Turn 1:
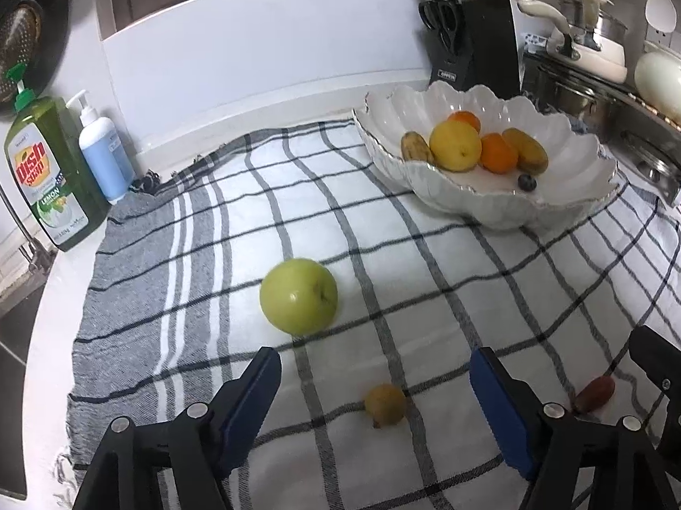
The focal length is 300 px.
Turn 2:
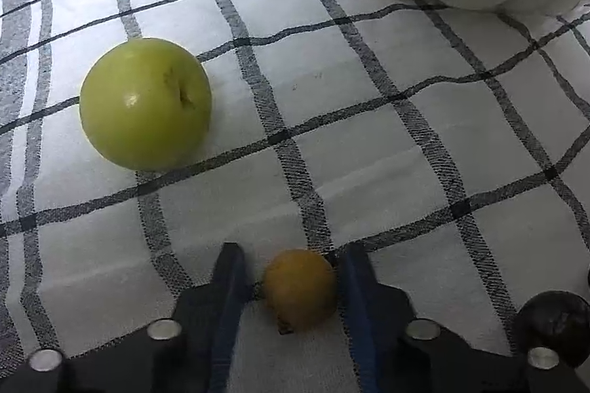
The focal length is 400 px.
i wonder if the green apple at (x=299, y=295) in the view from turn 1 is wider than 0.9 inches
yes
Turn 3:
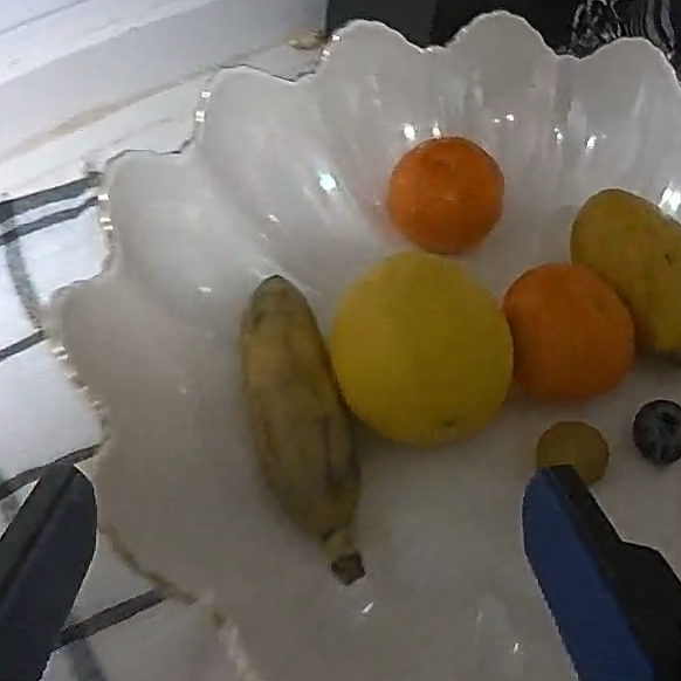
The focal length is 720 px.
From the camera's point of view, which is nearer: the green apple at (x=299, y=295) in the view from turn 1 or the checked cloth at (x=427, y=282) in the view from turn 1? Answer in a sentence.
Measured from the camera, the closer of the green apple at (x=299, y=295) in the view from turn 1 and the checked cloth at (x=427, y=282) in the view from turn 1 is the green apple.
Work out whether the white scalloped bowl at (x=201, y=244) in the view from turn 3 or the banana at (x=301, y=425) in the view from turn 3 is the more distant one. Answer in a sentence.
When the white scalloped bowl at (x=201, y=244) in the view from turn 3 and the banana at (x=301, y=425) in the view from turn 3 are compared by camera distance, the farther is the white scalloped bowl.
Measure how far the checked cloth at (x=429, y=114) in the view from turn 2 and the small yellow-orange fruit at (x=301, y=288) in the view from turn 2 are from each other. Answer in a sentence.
The checked cloth at (x=429, y=114) in the view from turn 2 and the small yellow-orange fruit at (x=301, y=288) in the view from turn 2 are 3.9 inches apart.
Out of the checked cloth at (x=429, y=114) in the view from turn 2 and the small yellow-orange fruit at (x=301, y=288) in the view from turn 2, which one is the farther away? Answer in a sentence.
Of the checked cloth at (x=429, y=114) in the view from turn 2 and the small yellow-orange fruit at (x=301, y=288) in the view from turn 2, the one farther from the camera is the checked cloth.
